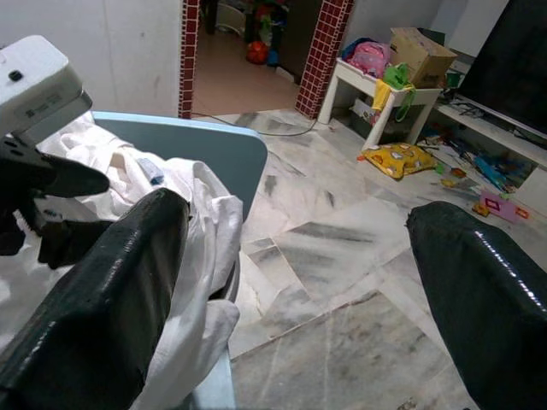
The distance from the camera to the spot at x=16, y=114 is 7.0in.
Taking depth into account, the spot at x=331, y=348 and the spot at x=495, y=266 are 37.8in apart.
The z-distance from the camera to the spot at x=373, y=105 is 67.6in.
